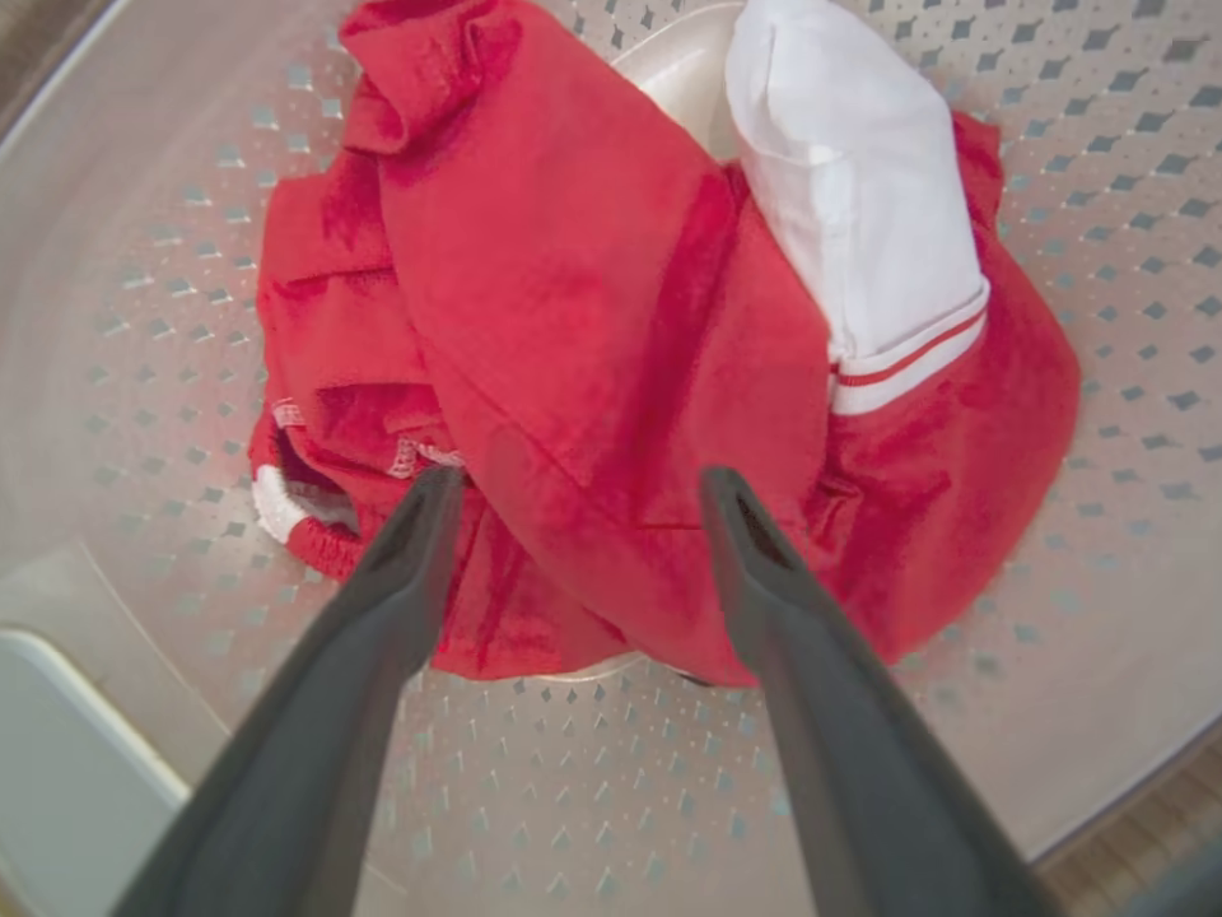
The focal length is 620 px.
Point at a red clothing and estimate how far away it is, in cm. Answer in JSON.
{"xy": [536, 310], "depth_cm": 15.7}
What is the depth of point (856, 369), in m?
0.167
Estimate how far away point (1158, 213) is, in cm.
16.3
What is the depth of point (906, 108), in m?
0.174
